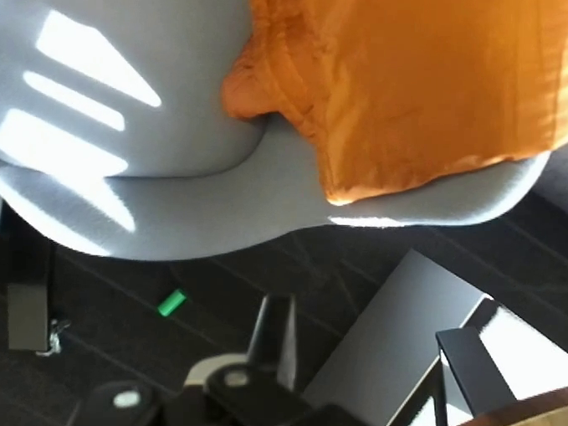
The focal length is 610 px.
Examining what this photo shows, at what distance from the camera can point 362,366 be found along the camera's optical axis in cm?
113.2

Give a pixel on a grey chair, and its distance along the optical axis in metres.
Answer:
[211, 214], 0.930 metres

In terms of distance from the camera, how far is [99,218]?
3.031 feet

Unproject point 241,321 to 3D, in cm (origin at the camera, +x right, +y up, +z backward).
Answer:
(-9.0, -23.6, -133.6)

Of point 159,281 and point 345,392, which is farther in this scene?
point 159,281

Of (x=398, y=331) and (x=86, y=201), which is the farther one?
(x=398, y=331)

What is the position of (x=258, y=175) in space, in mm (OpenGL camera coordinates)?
(-37, 57, -953)

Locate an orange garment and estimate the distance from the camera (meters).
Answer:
(461, 56), 0.550 meters

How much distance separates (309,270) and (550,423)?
3.329 ft

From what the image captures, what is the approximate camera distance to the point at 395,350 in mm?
1029

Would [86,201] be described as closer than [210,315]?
Yes

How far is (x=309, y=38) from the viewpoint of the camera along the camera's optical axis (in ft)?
2.29

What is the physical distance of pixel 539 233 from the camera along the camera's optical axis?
1322mm

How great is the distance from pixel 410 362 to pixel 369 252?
0.42 meters

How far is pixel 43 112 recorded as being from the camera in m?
0.92

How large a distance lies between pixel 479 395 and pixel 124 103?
64.0cm

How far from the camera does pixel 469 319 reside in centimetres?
79.6

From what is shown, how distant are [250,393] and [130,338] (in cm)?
129.4

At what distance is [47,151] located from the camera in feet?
3.06
